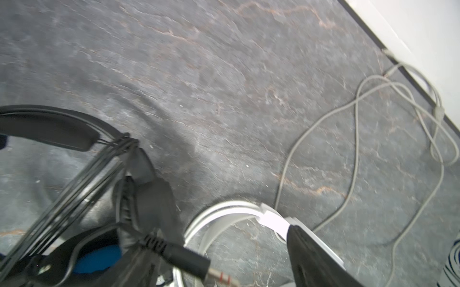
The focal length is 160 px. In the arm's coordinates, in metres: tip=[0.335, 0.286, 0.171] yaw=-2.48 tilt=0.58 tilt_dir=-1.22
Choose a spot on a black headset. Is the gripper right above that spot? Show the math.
Black headset: at (144, 201)
Going straight down, the gripper lands at: (202, 185)
Gap right in the image ≈ -0.061 m
Gap up in the image ≈ 0.001 m
Image right, in the arm's axes = (cos(yaw), sin(yaw)) = (cos(-2.48), sin(-2.48)) = (-0.789, -0.614)
Image up, in the arm's axes = (-sin(yaw), cos(yaw)) = (0.614, -0.789)
Move = gap right × image right + gap up × image up = -0.061 × (-0.789, -0.614) + 0.001 × (0.614, -0.789) = (0.049, 0.037) m
Goal = tip + move = (0.335, 0.286) + (0.049, 0.037) = (0.384, 0.323) m
Length of the move = √(0.049² + 0.037²) = 0.061 m
Lined up (within 0.02 m)? 0.061 ≥ 0.02, so no
